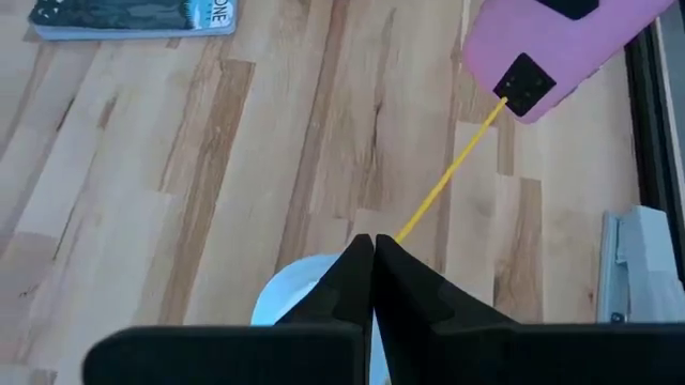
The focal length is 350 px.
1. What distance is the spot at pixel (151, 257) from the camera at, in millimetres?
Looks like 312 millimetres.
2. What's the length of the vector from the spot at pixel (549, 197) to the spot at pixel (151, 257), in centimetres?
The distance is about 37.2 centimetres.
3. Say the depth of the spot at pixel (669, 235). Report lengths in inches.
The spot at pixel (669, 235) sits about 11.0 inches away.
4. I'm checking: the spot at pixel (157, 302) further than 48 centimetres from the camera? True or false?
False
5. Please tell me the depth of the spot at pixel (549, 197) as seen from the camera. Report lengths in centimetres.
32.5 centimetres or so.
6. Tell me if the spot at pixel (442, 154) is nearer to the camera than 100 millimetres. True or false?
False
